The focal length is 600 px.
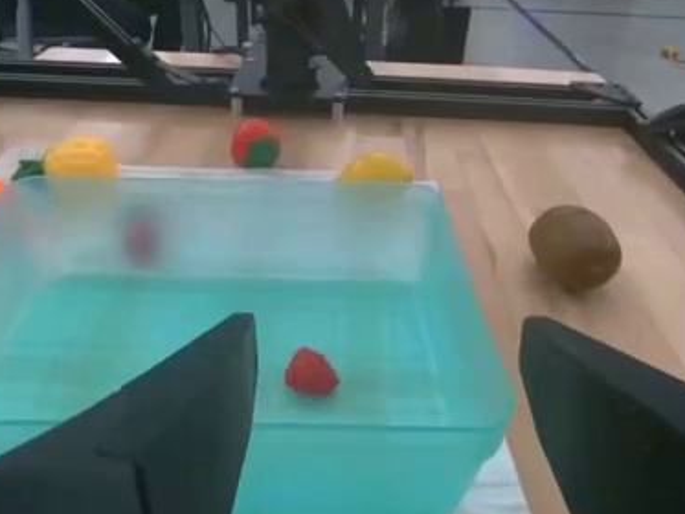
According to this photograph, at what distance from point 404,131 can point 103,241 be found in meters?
0.34

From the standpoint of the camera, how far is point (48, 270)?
0.37 m

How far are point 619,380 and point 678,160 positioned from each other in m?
0.56

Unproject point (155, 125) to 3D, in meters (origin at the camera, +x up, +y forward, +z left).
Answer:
(0.133, 0.596, 0.190)

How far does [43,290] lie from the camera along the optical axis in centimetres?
36.6

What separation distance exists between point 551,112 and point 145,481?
66.5 centimetres

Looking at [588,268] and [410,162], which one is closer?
[588,268]

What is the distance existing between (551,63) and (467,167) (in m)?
3.37

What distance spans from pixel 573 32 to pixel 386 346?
4605 mm

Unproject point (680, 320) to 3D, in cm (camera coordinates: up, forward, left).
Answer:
(-4.0, 38.5, -21.5)

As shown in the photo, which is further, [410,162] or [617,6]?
[617,6]

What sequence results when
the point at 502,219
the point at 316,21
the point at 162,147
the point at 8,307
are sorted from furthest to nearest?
the point at 162,147 > the point at 502,219 > the point at 316,21 > the point at 8,307

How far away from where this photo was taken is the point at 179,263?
1.268 feet

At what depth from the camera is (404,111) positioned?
2.137 ft

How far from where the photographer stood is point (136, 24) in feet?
6.42

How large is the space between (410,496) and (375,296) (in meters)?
0.16

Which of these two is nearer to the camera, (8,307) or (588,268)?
(8,307)

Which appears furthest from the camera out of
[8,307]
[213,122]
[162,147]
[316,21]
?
[213,122]

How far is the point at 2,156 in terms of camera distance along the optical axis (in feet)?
1.70

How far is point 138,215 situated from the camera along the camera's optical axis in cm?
36.9

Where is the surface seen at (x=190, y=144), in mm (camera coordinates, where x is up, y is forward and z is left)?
(107, 563, 145)

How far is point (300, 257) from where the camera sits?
389 millimetres

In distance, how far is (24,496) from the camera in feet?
0.14
